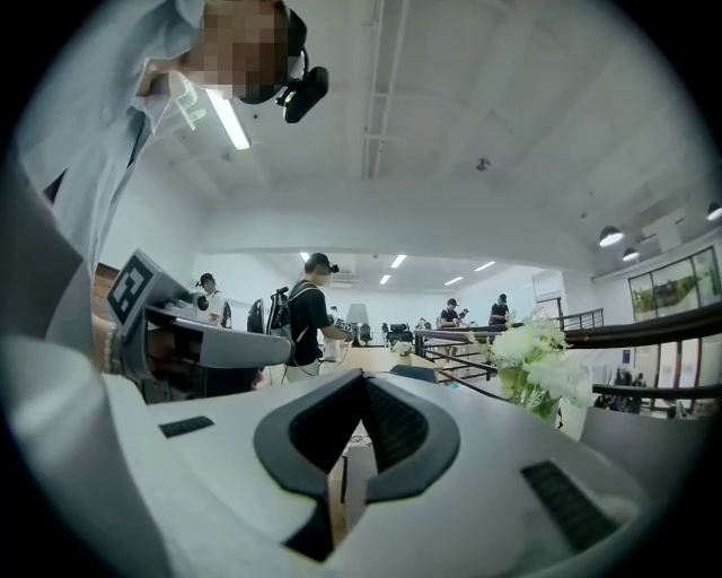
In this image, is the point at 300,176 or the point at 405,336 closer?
the point at 300,176

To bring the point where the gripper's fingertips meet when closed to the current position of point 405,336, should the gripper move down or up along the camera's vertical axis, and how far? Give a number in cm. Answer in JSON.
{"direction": "down", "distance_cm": 94.3}

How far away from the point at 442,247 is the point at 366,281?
10.584 feet

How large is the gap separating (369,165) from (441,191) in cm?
133.9

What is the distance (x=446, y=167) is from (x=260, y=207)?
10.319 feet

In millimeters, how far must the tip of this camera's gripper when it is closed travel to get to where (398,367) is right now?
1141

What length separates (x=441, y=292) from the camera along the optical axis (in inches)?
225.41

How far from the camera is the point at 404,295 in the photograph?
18.670ft

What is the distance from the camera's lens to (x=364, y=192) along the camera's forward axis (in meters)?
2.532

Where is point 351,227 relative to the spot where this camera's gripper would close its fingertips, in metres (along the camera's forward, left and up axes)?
(2.337, 0.164, 0.900)

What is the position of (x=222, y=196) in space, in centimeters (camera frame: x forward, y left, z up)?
(230.3, 246.7, 154.6)

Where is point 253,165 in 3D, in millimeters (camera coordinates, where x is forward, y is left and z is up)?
(1921, 1591, 1732)

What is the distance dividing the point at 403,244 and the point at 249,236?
2.359 m

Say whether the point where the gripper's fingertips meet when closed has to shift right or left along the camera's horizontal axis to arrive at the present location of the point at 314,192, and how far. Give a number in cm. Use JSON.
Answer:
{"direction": "left", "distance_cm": 77.2}

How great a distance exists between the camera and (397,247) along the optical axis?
249.0 centimetres

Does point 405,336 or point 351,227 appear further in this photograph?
point 405,336

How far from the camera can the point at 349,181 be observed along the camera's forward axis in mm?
2541

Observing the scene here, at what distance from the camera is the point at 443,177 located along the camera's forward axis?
259.6 cm

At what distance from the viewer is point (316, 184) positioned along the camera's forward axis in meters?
2.501

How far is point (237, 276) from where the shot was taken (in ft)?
10.477

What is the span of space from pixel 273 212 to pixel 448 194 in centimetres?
295.1

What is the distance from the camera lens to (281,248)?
2.357 m

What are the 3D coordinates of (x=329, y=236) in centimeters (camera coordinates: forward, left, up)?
(239.7, 47.8, 70.0)

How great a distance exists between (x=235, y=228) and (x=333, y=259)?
10.391 feet

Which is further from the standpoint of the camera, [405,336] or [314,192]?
[405,336]
